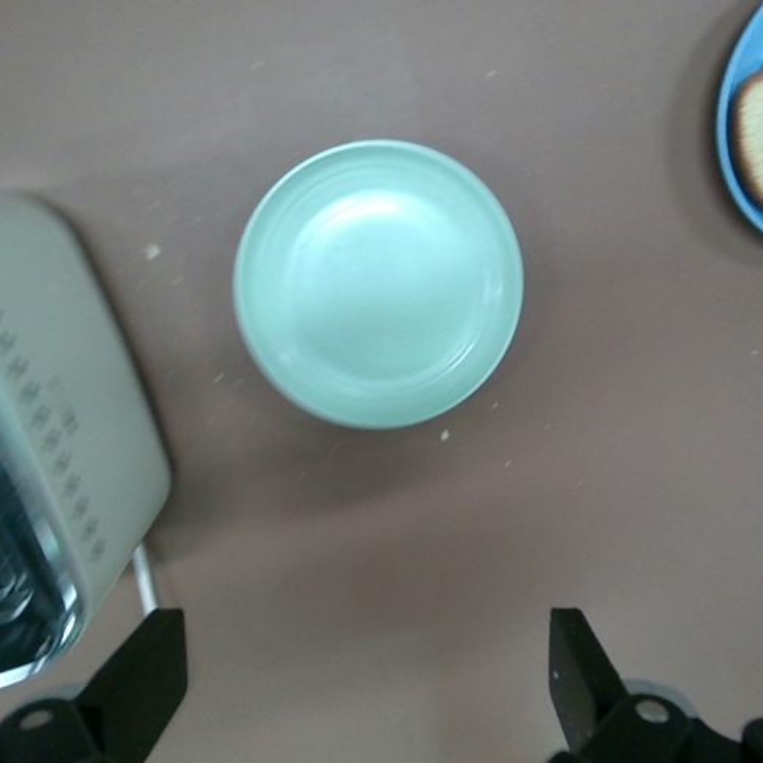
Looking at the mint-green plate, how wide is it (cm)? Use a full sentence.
The span of the mint-green plate from edge to edge is 20.1 centimetres.

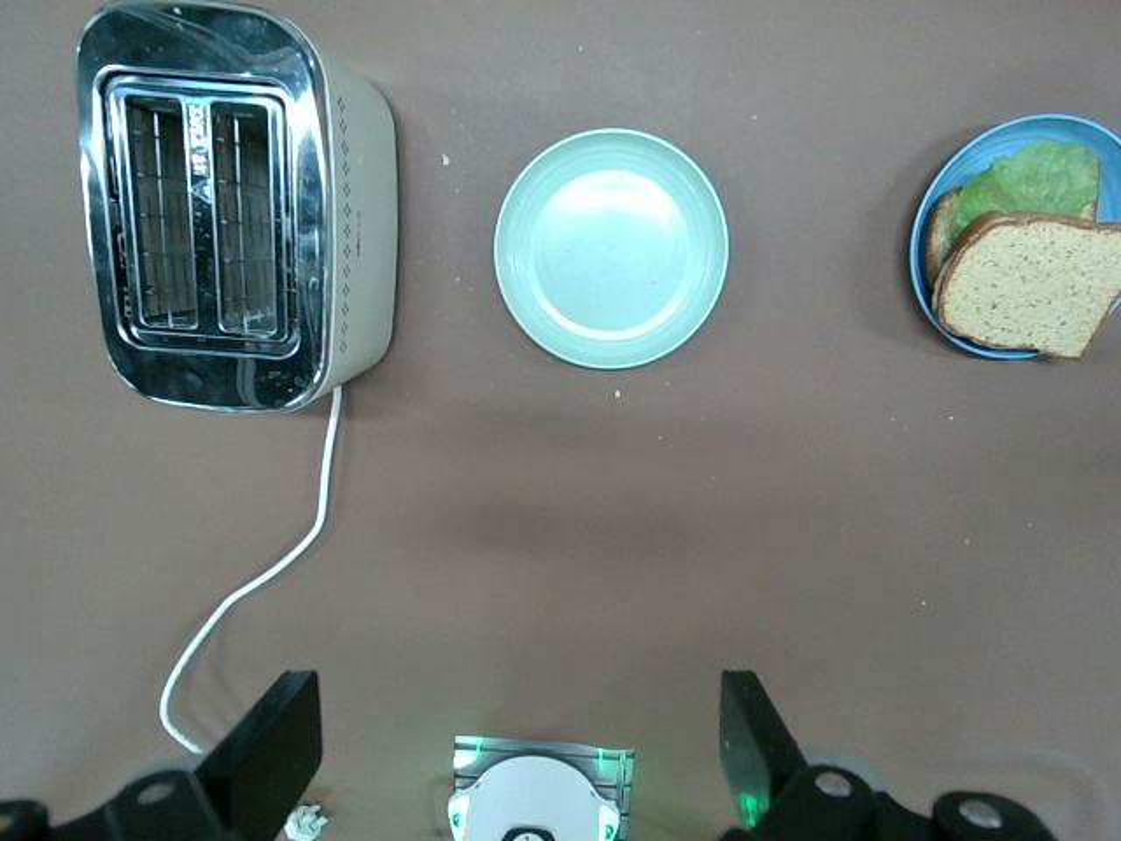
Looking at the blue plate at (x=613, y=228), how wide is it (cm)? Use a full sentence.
The span of the blue plate at (x=613, y=228) from edge to edge is 19.9 centimetres.

